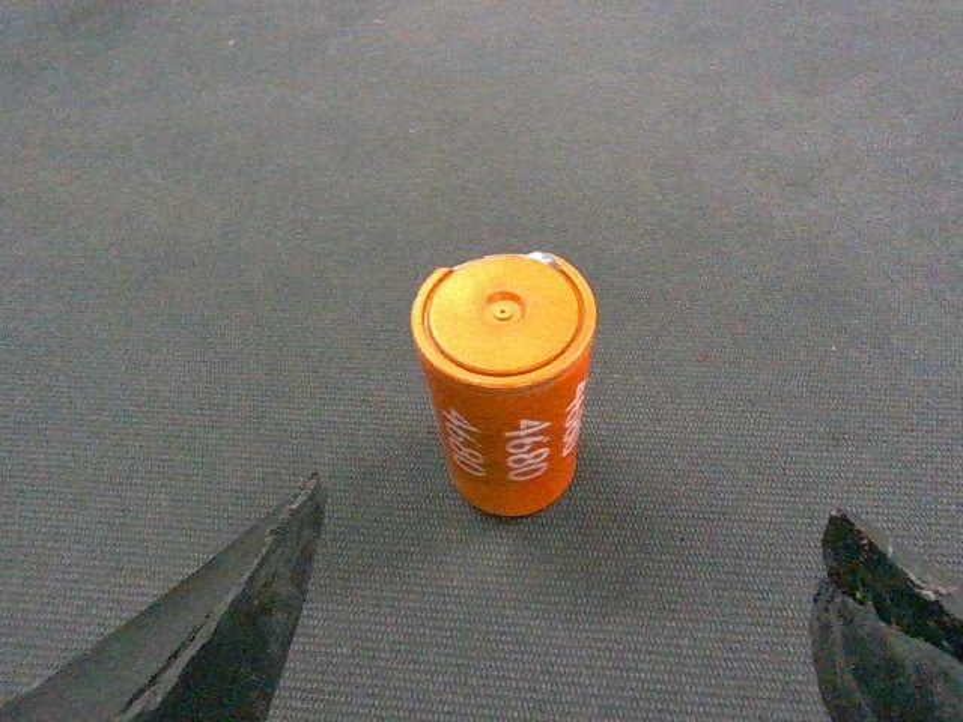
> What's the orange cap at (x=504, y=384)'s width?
4.2 cm
